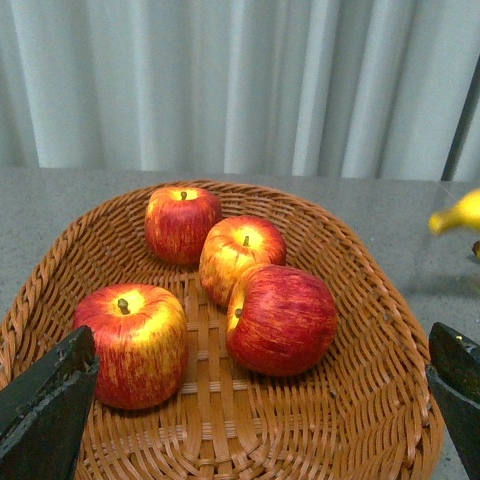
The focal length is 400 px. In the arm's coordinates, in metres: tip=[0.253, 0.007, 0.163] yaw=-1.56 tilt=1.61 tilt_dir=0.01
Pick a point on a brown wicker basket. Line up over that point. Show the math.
Brown wicker basket: at (379, 401)
Spot straight below the gripper: below the picture
Offset right in the picture ≈ 0.082 m
Offset up in the picture ≈ 0.071 m
Picture right, in the arm's axes = (cos(yaw), sin(yaw)) = (cos(-1.56), sin(-1.56)) = (0.011, -1.000)
Picture up, in the arm's axes = (-sin(yaw), cos(yaw)) = (1.000, 0.011)
Move = offset right · picture right + offset up · picture up = 0.082 · (0.011, -1.000) + 0.071 · (1.000, 0.011) = (0.072, -0.081) m
New position = tip + move = (0.253, 0.007) + (0.072, -0.081) = (0.325, -0.074) m
Length of the move = √(0.072² + (-0.081)²) = 0.108 m
Lined up to begin with (within 0.02 m)? 0.108 ≥ 0.02, so no
